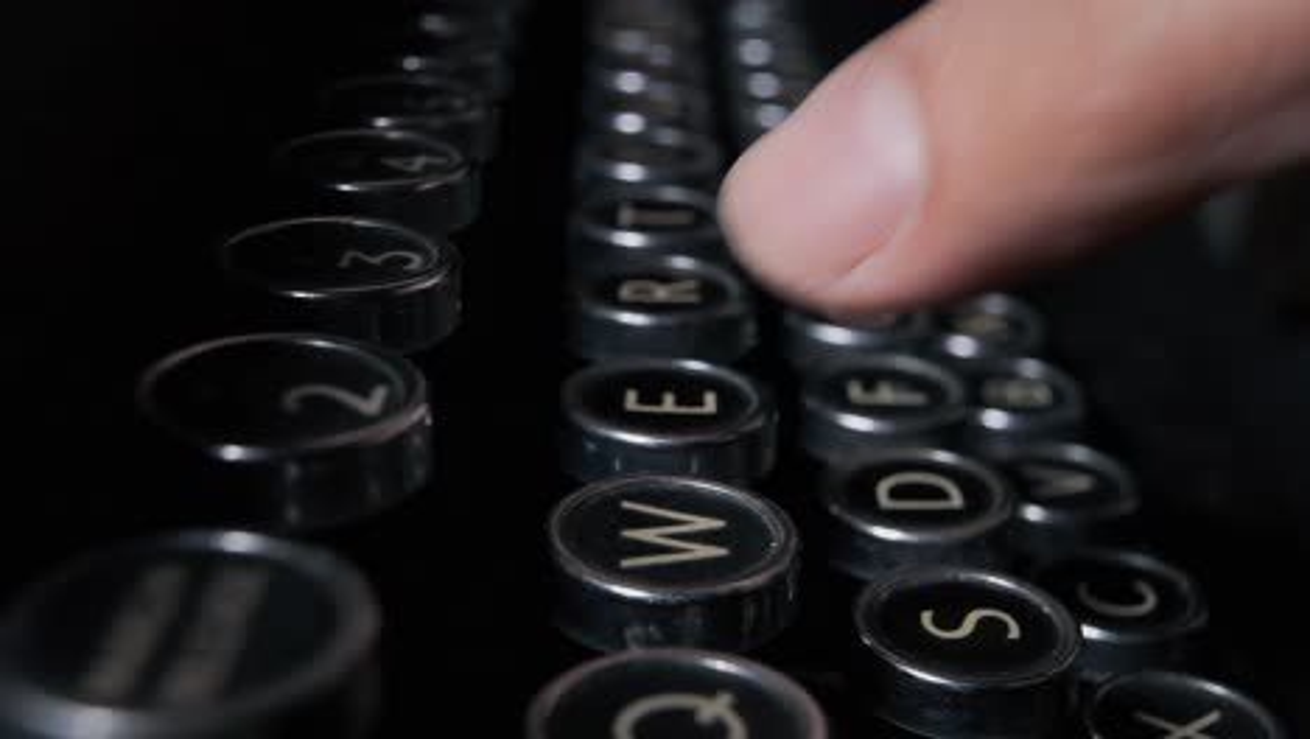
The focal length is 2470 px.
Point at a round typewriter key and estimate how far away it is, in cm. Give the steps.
Position in the image: (295, 426)
Endpoints: (138, 398), (429, 449)
Apparent span = sqrt((429 - 138)**2 + (449 - 398)**2) = 295 px
Real span ~ 1.4 cm
Depth = focal length * real span / apparent span = 2470 * 1.4 / 295 = 11.7 cm
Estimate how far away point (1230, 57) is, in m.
0.130
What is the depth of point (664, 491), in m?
0.138
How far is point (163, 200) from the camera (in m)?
0.140
